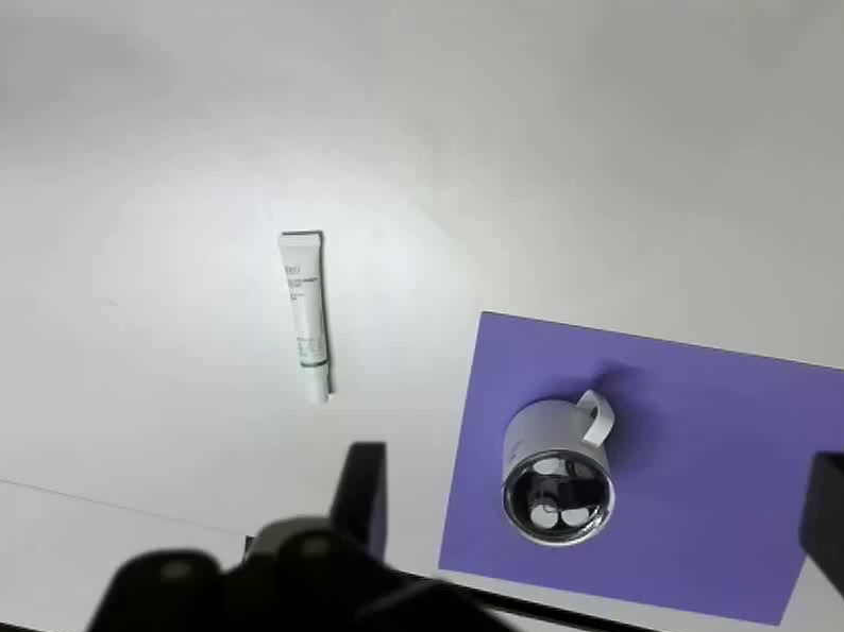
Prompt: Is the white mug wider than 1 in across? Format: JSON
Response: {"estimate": true}

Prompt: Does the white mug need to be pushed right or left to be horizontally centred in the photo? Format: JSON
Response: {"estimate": "left"}

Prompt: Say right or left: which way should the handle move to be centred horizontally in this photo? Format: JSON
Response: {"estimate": "left"}

